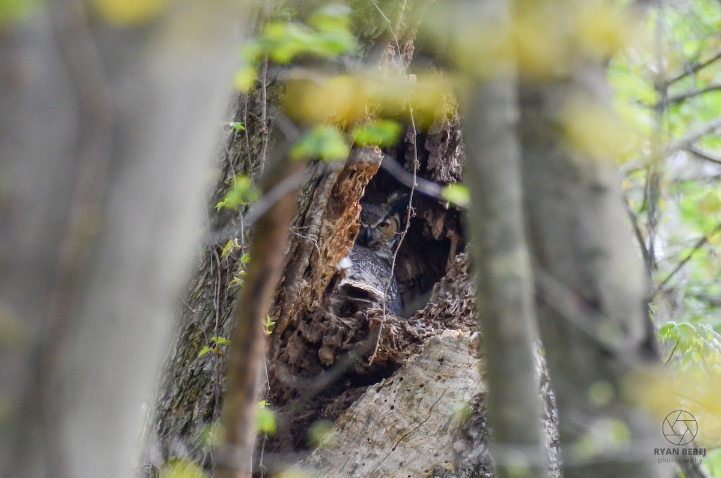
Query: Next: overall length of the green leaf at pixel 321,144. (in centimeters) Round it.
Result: 6 centimeters.
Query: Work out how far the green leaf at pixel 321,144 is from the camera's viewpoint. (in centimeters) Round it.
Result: 83 centimeters.
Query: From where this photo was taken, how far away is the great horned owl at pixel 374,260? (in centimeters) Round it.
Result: 168 centimeters.
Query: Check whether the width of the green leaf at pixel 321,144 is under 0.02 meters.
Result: No.
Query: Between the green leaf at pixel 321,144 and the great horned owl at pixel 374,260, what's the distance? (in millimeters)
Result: 863 millimeters.
